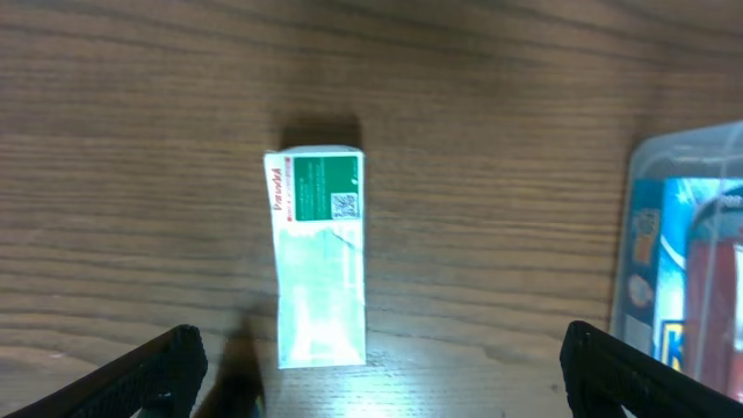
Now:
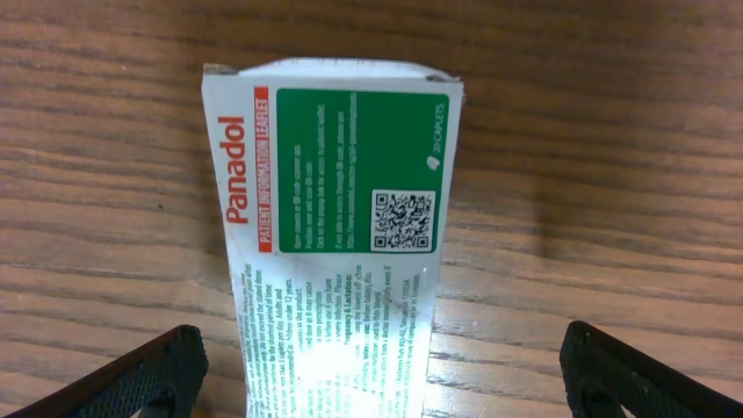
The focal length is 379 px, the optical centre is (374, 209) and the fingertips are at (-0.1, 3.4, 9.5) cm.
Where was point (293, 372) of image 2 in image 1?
[302, 277]
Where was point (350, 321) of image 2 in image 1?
[325, 251]
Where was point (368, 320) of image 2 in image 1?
[333, 250]
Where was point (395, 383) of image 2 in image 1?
[348, 283]
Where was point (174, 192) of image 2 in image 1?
[238, 211]
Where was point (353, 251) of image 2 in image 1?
[325, 219]
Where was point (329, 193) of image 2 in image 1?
[314, 196]
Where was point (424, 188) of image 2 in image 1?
[352, 191]
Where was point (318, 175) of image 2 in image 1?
[310, 189]
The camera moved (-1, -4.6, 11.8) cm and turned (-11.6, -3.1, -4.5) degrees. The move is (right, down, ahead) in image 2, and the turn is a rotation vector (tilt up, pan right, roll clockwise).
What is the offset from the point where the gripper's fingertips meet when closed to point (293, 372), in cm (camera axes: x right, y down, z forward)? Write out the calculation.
In image 1: (302, 277)
Lens distortion: small
Without the rotation = (302, 277) rotated by (11.6, 3.1, 4.5) degrees = (322, 194)
Parallax in y = 194 − 372 = -178 px
Pixels from centre = 194 − 209 = -15 px
Depth = (focal length × move down − pixels from centre × move ahead) / parallax = (379 × (-4.6) − (-15) × 11.8) / (-178) = (-1743.4 − (-177)) / (-178) = -1566.4 / (-178) = 8.8 cm
Right of the camera = (x − centre x) × depth / focal length = (293 − 374) × 8.8 / 379 = -1.9 cm
Down from the camera = (y − centre y) × depth / focal length = (372 − 209) × 8.8 / 379 = 3.8 cm
From the fingertips = (right, down, depth) − fingertips = (-1.9, 3.8, 8.8) − (-0.1, 3.4, 9.5) = (-1.8, 0.4, -0.7) cm
Between the fingers? yes
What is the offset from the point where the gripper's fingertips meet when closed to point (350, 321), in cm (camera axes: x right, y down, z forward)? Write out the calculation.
In image 1: (325, 251)
Lens distortion: small
Without the rotation = (325, 251) rotated by (11.6, 3.1, 4.5) degrees = (346, 171)
Parallax in y = 171 − 321 = -150 px
Pixels from centre = 171 − 209 = -38 px
Depth = (focal length × move down − pixels from centre × move ahead) / parallax = (379 × (-4.6) − (-38) × 11.8) / (-150) = (-1743.4 − (-448.4)) / (-150) = -1295 / (-150) = 8.6 cm
Right of the camera = (x − centre x) × depth / focal length = (350 − 374) × 8.6 / 379 = -0.5 cm
Down from the camera = (y − centre y) × depth / focal length = (321 − 209) × 8.6 / 379 = 2.5 cm
From the fingertips = (right, down, depth) − fingertips = (-0.5, 2.5, 8.6) − (-0.1, 3.4, 9.5) = (-0.4, -0.9, -0.9) cm
Between the fingers? maybe
